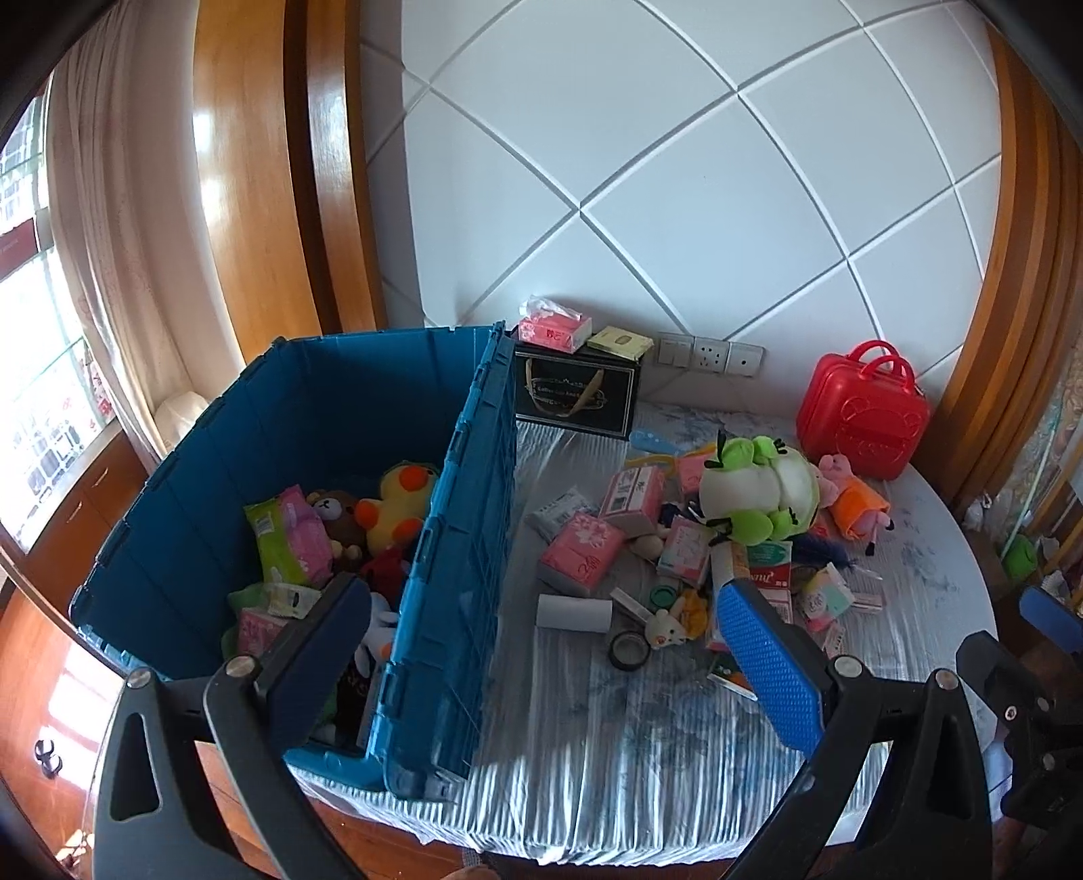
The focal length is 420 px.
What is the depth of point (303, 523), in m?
0.512
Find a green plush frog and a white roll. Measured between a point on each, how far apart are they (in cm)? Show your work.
Green plush frog: at (757, 493), depth ≈ 49.2 cm
White roll: at (558, 612), depth ≈ 52.9 cm
Gap across the image ≈ 30.6 cm
Depth gap = 52.9 - 49.2 = 3.7 cm
Straight-line distance = √(gap across the image² + depth gap²) = √(30.6² + 3.7²) = 30.8 cm
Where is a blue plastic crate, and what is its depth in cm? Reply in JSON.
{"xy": [329, 411], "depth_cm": 68.3}
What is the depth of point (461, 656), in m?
0.288
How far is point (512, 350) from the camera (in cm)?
55.9
